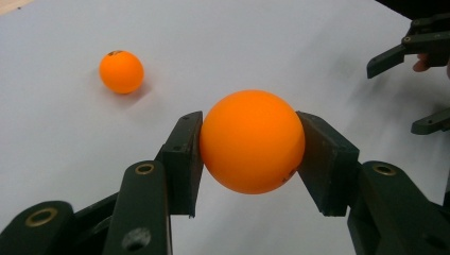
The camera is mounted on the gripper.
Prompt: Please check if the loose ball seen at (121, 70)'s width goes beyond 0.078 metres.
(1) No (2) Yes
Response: 1

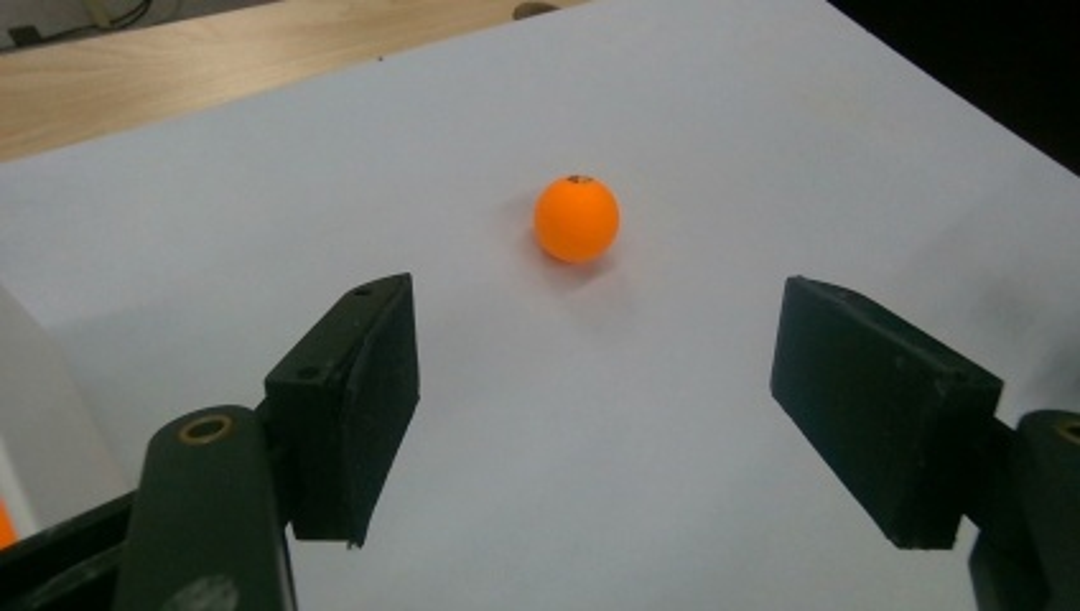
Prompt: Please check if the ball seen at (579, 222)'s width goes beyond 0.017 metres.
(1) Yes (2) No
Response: 1

